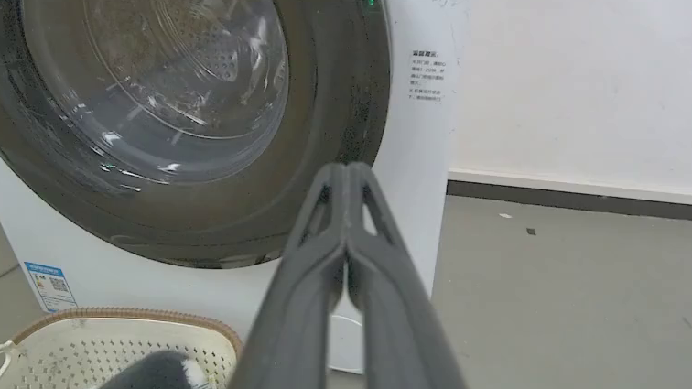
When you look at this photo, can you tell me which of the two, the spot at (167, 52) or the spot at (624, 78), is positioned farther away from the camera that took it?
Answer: The spot at (624, 78).
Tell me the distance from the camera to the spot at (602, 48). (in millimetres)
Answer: 804 millimeters.
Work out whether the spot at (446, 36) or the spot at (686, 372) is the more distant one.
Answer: The spot at (686, 372).
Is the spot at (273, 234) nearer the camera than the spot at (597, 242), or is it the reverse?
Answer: The spot at (273, 234).
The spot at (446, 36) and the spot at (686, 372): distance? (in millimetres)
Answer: 657 millimeters.
